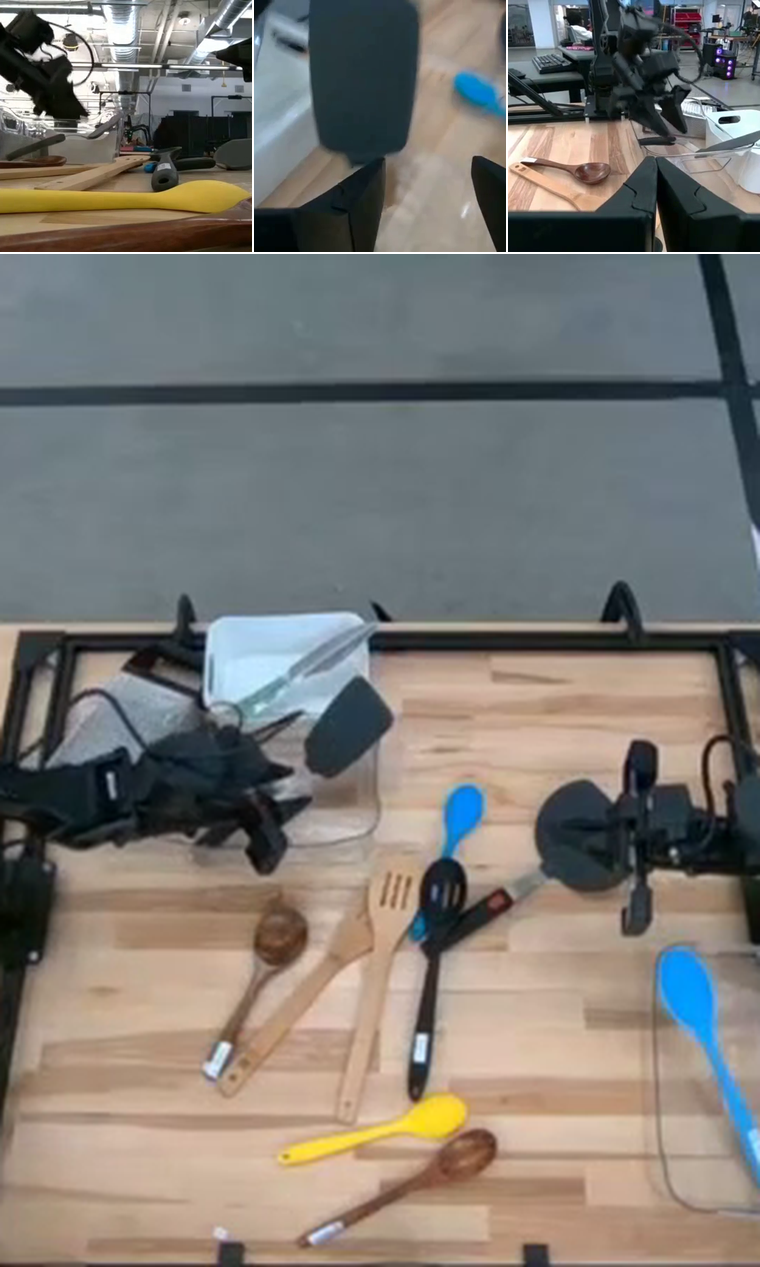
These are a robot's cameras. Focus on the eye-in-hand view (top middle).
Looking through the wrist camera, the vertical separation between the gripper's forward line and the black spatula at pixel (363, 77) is 35 mm up.
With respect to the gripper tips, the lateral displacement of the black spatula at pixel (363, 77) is 42 mm left.
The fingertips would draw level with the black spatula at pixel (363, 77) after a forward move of 60 mm.
